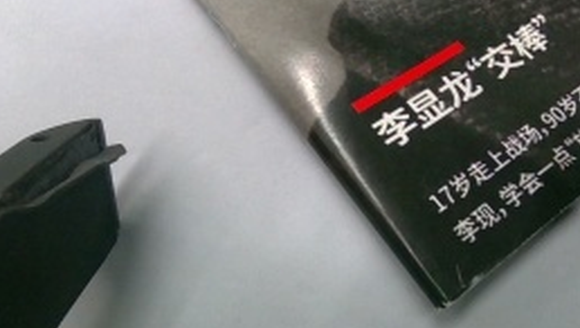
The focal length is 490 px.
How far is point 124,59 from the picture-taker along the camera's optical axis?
0.117 m

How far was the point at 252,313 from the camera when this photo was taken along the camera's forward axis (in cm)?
9.6

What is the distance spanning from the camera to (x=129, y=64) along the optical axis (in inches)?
4.59

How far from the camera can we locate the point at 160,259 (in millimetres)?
101

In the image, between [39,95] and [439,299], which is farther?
[39,95]

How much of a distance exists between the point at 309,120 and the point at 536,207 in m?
0.050

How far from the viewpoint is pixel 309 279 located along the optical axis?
3.84 inches

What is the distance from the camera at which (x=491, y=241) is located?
95 mm

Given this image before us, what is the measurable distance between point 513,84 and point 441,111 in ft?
0.061

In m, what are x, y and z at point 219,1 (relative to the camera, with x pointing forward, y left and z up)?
(0.118, 0.017, 0.040)

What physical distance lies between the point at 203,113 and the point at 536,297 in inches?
3.15

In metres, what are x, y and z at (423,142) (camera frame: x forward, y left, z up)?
(0.102, -0.029, 0.005)

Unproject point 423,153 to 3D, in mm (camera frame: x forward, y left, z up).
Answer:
(101, -28, 2)

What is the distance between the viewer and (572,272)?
0.310 feet

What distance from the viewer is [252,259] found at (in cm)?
9.9

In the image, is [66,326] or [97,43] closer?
[66,326]

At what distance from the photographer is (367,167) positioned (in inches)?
3.96

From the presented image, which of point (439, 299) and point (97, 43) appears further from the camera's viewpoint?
point (97, 43)

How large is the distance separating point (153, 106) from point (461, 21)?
0.075 metres
